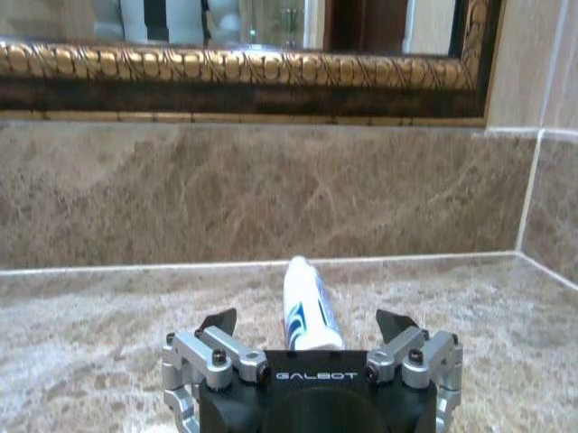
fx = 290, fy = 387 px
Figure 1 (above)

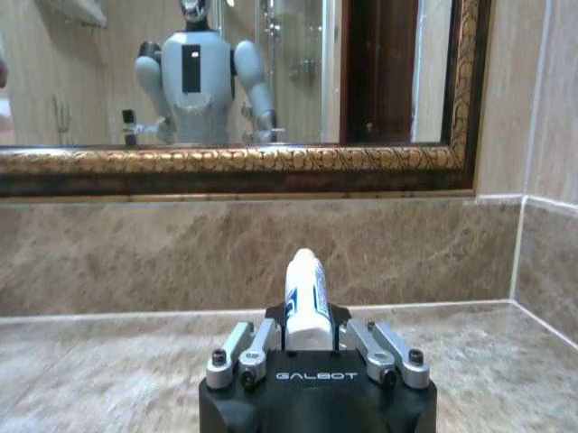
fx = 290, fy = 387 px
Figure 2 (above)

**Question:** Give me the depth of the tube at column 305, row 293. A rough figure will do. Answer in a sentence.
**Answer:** The camera's distance to the tube at column 305, row 293 comes out to 211 millimetres.

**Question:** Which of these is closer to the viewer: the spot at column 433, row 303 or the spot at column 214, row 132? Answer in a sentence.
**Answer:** Measured from the camera, the closer of the spot at column 433, row 303 and the spot at column 214, row 132 is the spot at column 433, row 303.

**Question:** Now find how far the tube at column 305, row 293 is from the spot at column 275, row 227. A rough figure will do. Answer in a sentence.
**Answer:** From the spot at column 275, row 227 to the tube at column 305, row 293 it is 211 millimetres.

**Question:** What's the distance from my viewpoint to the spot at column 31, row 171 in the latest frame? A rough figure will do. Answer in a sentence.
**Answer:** The estimated depth of the spot at column 31, row 171 in the latest frame from the camera is 378 millimetres.

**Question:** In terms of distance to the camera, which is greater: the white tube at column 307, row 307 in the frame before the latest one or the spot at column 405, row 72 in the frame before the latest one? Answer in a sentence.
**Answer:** Given the white tube at column 307, row 307 in the frame before the latest one and the spot at column 405, row 72 in the frame before the latest one, the farther one from the lens is the spot at column 405, row 72 in the frame before the latest one.

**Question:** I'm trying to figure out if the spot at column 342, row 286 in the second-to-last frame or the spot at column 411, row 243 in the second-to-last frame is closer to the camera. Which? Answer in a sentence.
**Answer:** Checking the spot at column 342, row 286 in the second-to-last frame against the spot at column 411, row 243 in the second-to-last frame, the one with less depth is the spot at column 342, row 286 in the second-to-last frame.

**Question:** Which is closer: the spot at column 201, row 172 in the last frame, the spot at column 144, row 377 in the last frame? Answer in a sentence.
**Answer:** Between the spot at column 144, row 377 in the last frame and the spot at column 201, row 172 in the last frame, the nearer to the camera turns out to be the spot at column 144, row 377 in the last frame.

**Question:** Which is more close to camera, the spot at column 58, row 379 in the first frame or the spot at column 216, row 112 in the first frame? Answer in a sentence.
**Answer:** For the spot at column 58, row 379 in the first frame versus the spot at column 216, row 112 in the first frame, closer to the camera is the spot at column 58, row 379 in the first frame.

